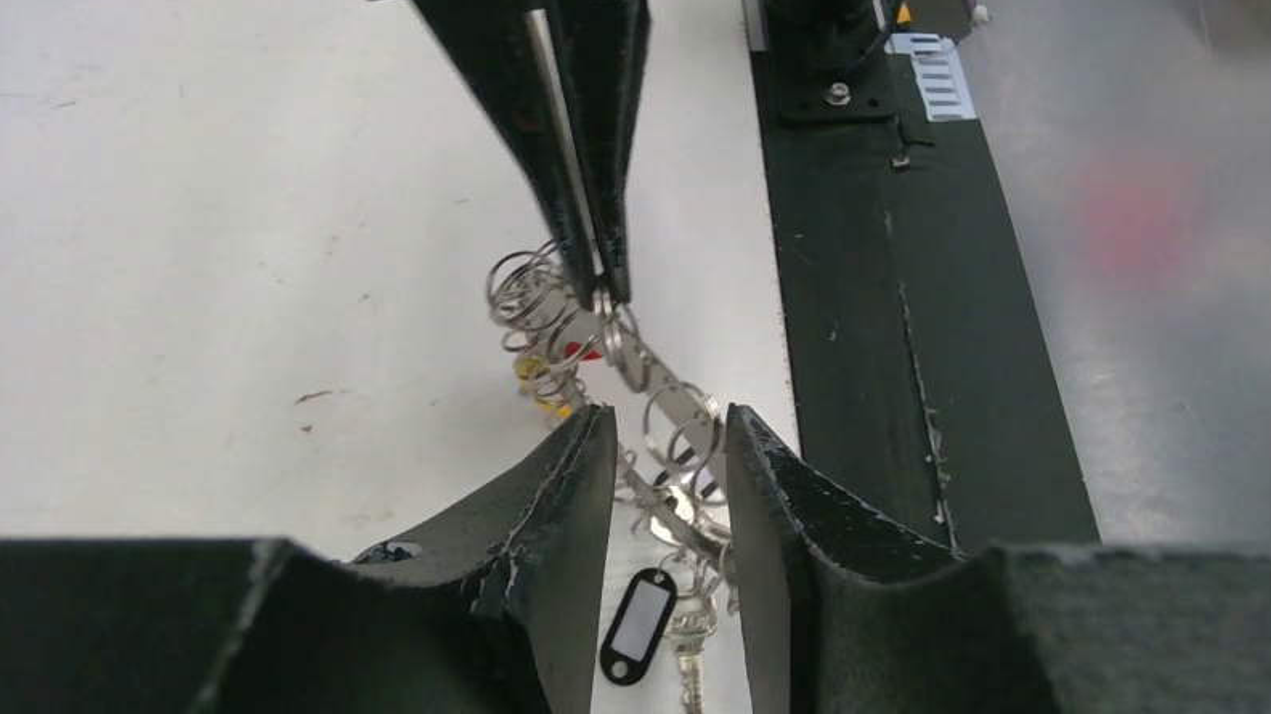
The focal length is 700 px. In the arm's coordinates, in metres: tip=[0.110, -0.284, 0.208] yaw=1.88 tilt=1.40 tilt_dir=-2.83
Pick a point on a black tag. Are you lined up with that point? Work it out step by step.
Black tag: pixel (649, 597)
Where the gripper would land if lowered vertically: (676, 579)
Gap right in the image: about -0.012 m
Gap up in the image: about -0.008 m
Image right, in the arm's axes = (cos(yaw), sin(yaw)) = (cos(1.88), sin(1.88)) = (-0.304, 0.953)
Image up, in the arm's axes = (-sin(yaw), cos(yaw)) = (-0.953, -0.304)
Move = gap right * image right + gap up * image up = -0.012 * (-0.304, 0.953) + (-0.008) * (-0.953, -0.304) = (0.011, -0.009) m
Target = tip + move = (0.110, -0.284) + (0.011, -0.009) = (0.121, -0.293) m
Distance to move = sqrt(0.011^2 + (-0.009)^2) = 0.014 m
Lined up (within 0.02 m)? 0.014 < 0.02, so yes
